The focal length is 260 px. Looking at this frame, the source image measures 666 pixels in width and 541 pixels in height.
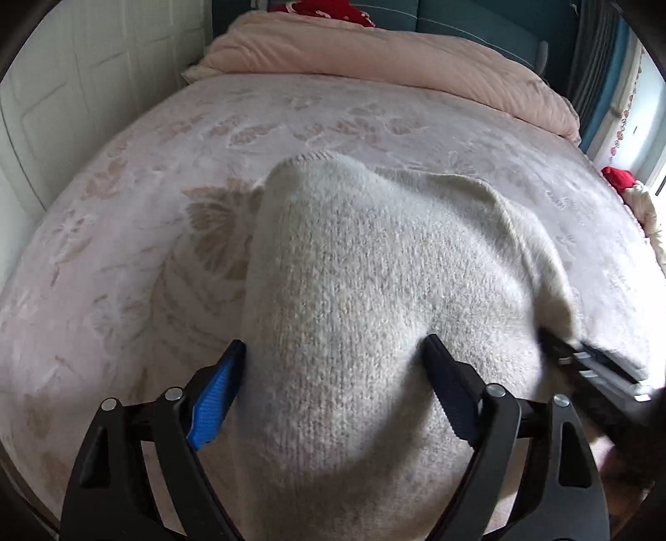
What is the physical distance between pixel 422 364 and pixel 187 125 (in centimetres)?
48.4

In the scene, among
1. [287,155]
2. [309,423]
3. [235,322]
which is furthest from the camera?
[287,155]

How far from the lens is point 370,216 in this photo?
5.56 inches

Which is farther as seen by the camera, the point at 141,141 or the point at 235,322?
the point at 141,141

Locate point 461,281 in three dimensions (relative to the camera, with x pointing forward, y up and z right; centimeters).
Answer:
(12.3, -0.5, 6.9)

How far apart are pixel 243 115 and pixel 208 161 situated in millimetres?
162

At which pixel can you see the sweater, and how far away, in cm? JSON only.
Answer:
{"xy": [374, 291], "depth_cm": 11.4}

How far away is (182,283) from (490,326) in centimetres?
21.0

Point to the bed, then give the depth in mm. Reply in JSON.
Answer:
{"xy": [125, 250], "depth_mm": 189}

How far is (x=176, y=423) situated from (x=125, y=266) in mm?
195

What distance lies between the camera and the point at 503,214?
0.155 m

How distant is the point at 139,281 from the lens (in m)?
0.173

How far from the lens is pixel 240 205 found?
233 mm

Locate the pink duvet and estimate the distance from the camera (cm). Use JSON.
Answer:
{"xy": [395, 62], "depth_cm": 57.2}

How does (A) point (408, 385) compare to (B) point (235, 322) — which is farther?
(B) point (235, 322)

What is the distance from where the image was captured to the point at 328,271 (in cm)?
11.8

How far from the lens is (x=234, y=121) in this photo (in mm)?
354

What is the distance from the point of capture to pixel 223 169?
271mm

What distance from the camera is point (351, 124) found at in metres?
0.373

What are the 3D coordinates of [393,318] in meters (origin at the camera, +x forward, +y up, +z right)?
(0.108, -0.020, 0.027)
